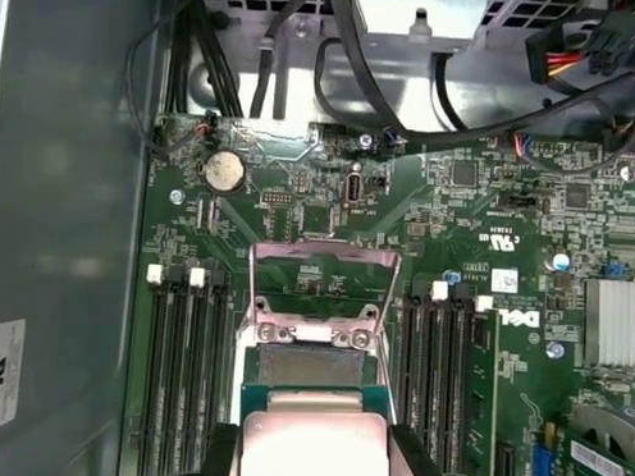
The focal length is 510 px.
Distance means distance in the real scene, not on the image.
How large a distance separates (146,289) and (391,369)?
0.13 metres

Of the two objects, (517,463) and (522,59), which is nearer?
(517,463)

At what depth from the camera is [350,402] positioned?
0.15 meters

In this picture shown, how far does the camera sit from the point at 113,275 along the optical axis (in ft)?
0.73

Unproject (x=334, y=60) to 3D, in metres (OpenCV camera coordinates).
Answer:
(0.009, -0.099, 0.281)

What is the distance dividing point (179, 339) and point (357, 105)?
0.16 meters

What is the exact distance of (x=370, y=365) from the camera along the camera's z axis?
0.828 ft

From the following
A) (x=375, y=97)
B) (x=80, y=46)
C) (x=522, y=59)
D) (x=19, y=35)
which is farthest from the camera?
(x=522, y=59)

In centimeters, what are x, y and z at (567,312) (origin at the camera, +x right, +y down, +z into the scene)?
(12.5, 3.7, 26.2)

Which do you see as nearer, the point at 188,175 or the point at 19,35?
the point at 19,35

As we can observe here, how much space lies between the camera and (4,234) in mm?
132

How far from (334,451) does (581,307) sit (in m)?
0.18

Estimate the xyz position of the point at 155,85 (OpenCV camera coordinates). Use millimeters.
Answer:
(-86, -82, 263)

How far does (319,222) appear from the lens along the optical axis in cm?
25.9

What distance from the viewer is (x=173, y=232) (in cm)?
25.5

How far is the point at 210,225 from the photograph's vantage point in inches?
10.08

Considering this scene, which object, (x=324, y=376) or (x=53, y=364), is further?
(x=324, y=376)

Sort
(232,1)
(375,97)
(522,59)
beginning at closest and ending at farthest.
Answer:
(375,97)
(232,1)
(522,59)

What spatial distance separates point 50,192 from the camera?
0.16 meters

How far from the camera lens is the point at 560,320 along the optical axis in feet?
0.86

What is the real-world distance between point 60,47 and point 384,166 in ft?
0.53

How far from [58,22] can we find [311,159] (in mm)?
140

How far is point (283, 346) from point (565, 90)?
0.19m
